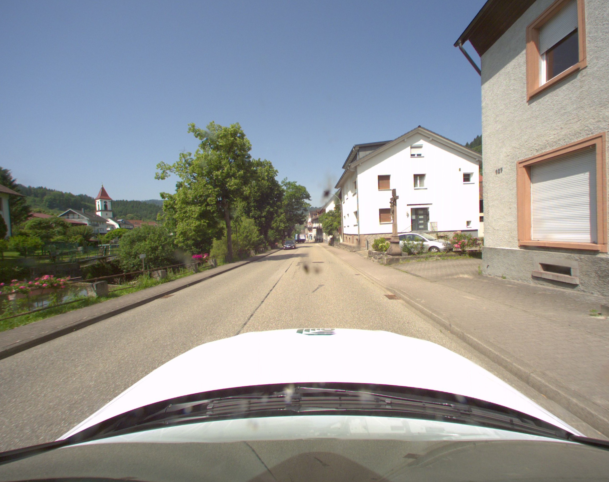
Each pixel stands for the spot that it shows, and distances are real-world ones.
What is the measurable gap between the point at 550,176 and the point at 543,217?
3.21 feet

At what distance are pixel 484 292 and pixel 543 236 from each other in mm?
2250

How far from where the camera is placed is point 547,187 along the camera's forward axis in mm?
5510

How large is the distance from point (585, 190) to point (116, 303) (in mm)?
11316

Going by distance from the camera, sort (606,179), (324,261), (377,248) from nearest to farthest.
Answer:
(606,179) < (377,248) < (324,261)

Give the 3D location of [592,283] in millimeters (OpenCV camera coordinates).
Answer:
(5719, 828, 4486)

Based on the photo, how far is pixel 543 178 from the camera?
560cm

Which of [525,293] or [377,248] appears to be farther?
[377,248]

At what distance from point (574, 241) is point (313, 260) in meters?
13.1

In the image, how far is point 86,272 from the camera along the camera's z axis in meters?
23.1

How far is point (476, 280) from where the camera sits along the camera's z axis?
6.77m

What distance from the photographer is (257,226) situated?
113ft

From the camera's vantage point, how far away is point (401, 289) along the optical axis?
6347mm

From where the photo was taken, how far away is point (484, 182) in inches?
284

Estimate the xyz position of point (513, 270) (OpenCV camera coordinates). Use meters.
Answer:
(5.78, 0.81, 6.31)

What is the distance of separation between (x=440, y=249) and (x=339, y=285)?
26.1ft

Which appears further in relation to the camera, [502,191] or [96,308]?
[502,191]

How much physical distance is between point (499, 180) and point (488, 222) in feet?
4.12

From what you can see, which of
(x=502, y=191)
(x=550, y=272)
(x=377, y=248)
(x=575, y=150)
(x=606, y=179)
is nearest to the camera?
(x=606, y=179)

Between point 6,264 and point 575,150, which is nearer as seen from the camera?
point 575,150

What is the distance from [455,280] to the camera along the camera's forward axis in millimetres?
7126

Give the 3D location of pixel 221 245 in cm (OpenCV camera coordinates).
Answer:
(-830, 43, 2374)

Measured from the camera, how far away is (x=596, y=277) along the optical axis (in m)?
4.41
